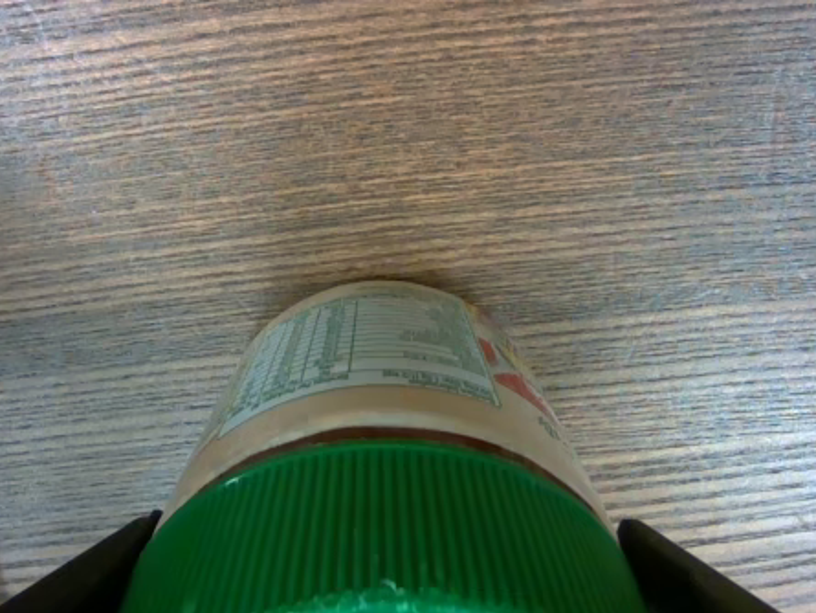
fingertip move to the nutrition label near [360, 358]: Left 0.2 inches; up 1.2 inches; forward 0.2 inches.
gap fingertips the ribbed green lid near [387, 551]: 1.7 inches.
